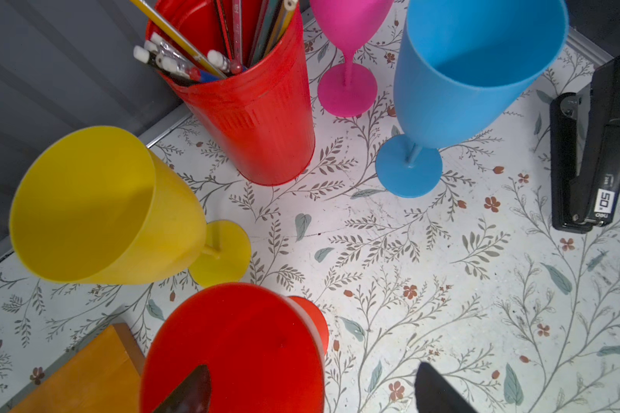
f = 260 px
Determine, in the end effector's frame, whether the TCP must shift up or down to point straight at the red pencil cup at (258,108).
up
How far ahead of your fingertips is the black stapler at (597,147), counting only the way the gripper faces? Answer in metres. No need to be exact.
0.18 metres
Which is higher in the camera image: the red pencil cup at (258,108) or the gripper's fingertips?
the red pencil cup at (258,108)
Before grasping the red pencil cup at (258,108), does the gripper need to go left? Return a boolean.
true
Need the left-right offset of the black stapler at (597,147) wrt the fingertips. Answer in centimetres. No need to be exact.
27 centimetres to the right
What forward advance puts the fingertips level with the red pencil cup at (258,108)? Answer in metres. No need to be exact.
0.15 metres
